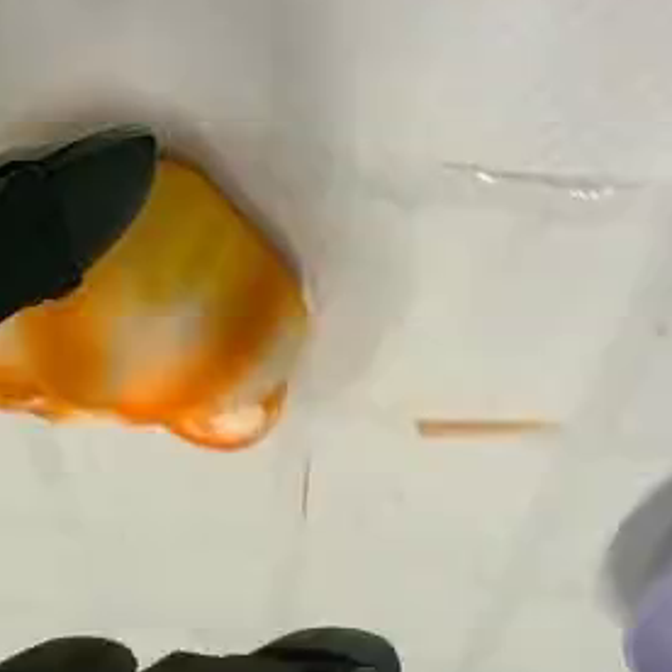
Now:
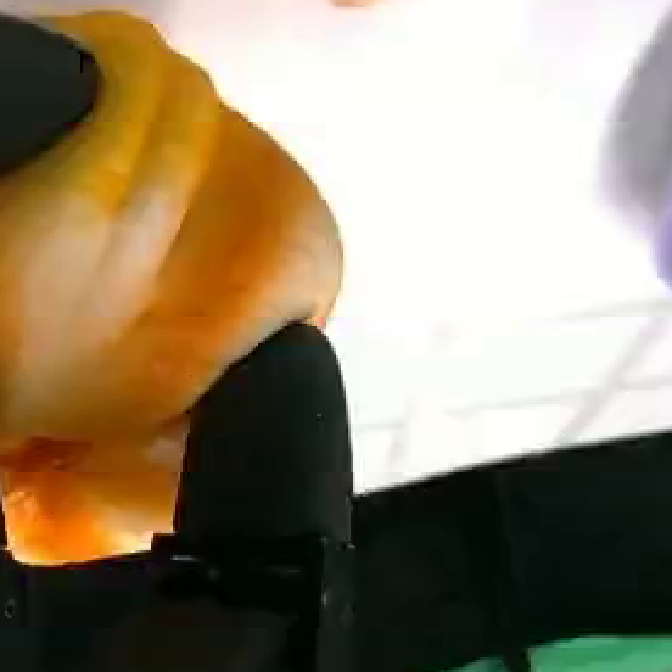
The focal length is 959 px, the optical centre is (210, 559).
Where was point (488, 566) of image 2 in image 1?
out of view
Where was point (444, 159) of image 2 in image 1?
[487, 536]
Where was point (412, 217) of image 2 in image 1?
[459, 569]
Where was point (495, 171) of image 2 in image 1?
[524, 555]
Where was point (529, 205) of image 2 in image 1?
[548, 586]
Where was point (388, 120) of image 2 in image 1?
[450, 500]
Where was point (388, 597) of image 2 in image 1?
out of view
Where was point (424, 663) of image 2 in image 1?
out of view
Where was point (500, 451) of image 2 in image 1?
out of view
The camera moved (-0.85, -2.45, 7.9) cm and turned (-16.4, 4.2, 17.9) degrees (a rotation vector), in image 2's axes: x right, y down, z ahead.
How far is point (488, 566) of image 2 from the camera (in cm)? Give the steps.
In image 1: out of view, so can't triangulate
Estimated depth ≈ 85.5 cm
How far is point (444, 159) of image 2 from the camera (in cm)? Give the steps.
In image 1: (487, 536)
Lens distortion: small
Without the rotation = (487, 536) rotated by (16.4, -4.2, -17.9) degrees = (362, 180)
Parallax in x = 362 - 444 = -82 px
Pixels from centre = 362 - 210 = 152 px
Depth = (focal length · move right - pixels from centre · move ahead) / parallax = (959 · (-0.85) - 152 · 7.9) / (-82) = (-815.15 - 1200.8) / (-82) = -2015.95 / (-82) = 24.6 cm
